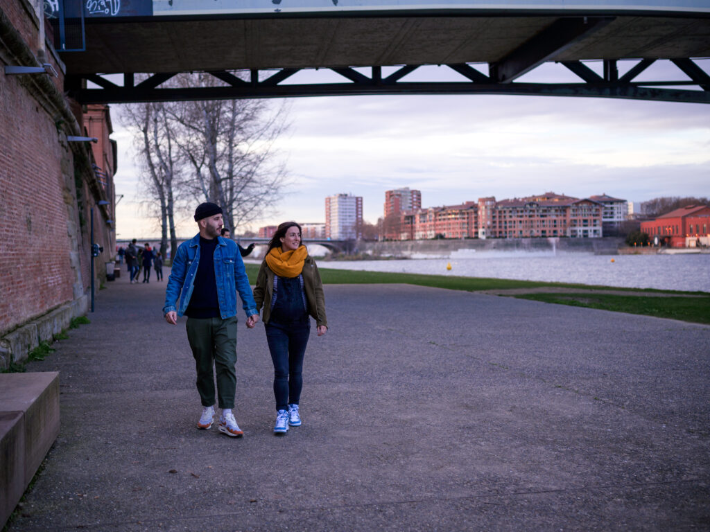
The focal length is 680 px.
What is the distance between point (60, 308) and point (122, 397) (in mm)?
6114

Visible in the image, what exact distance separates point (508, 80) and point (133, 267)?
72.0 feet

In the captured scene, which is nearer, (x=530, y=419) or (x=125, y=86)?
(x=530, y=419)

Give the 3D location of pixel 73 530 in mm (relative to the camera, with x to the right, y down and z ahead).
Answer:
(-1470, 1386, 3562)

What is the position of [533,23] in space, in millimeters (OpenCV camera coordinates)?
(3678, -5006, 14039)

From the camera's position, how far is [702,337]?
10.9 metres

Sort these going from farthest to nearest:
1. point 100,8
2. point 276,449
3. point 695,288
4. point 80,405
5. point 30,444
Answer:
point 695,288 → point 100,8 → point 80,405 → point 276,449 → point 30,444

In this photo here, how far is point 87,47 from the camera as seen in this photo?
15.2 m

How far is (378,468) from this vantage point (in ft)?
14.9

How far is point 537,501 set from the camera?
3.92 m

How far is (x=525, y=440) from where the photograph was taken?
17.0ft

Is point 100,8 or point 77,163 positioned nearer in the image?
point 100,8

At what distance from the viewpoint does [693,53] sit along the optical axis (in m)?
17.0

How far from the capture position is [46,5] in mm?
13242

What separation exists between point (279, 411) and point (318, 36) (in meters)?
11.1

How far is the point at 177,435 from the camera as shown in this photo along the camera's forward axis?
17.8 feet

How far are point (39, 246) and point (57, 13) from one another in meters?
5.08

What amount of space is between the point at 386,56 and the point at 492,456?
13.2 m

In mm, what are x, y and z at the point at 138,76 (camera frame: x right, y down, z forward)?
(-11445, -10017, 36000)

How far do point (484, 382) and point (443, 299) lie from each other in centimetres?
1255

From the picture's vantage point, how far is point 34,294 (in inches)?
409

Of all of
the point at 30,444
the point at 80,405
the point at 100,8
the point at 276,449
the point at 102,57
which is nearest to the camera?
the point at 30,444
